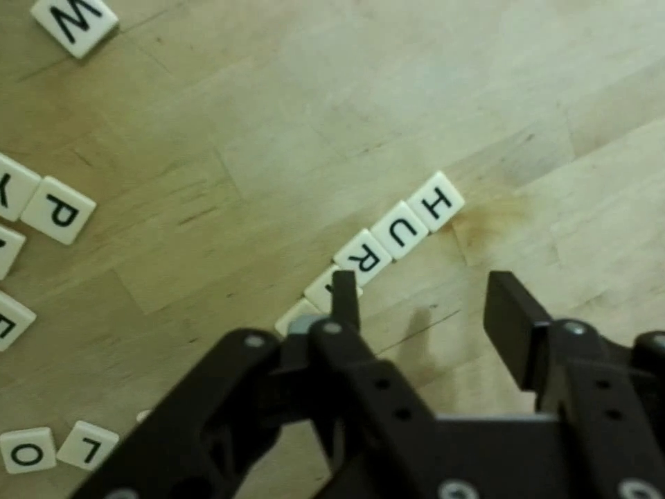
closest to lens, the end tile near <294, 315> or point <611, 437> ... point <611, 437>
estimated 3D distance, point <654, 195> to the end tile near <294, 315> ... 0.173 meters
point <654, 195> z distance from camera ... 0.235 meters
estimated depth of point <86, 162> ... 0.178 meters
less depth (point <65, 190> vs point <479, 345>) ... point <65, 190>
